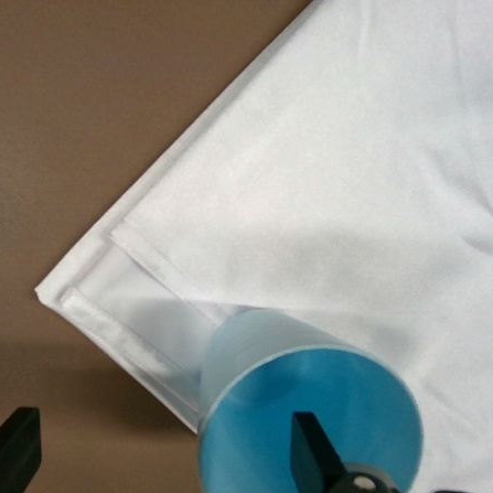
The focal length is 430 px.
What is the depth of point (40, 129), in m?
0.20
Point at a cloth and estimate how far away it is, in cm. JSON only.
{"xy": [355, 192], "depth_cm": 22.0}
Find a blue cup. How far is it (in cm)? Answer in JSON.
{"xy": [264, 357], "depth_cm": 15.2}
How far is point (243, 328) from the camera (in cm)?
19.6
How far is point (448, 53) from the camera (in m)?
0.22
